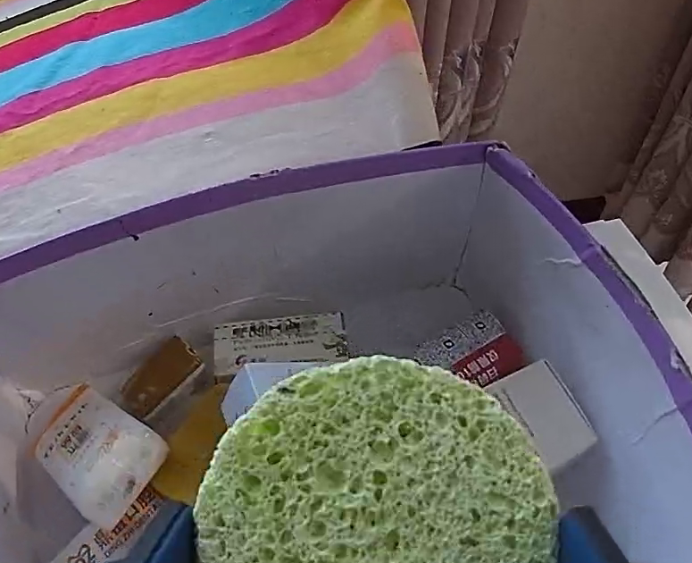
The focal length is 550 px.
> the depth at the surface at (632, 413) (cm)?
21.3 cm, roughly.
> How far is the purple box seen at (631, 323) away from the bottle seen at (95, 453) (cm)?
It comes to 24.6 cm.
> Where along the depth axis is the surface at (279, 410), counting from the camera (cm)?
About 11.5 cm from the camera.
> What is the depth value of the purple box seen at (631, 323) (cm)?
Roughly 20.9 cm.
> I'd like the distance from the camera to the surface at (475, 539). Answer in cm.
10.2 cm, roughly.
